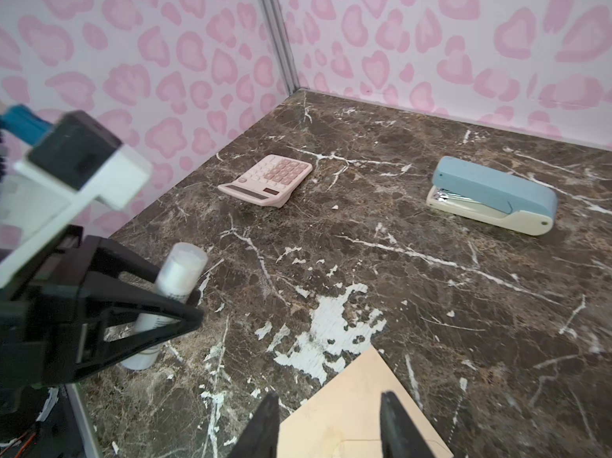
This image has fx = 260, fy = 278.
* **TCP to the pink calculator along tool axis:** 413 mm
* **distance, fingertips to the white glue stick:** 149 mm
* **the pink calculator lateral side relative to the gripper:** left
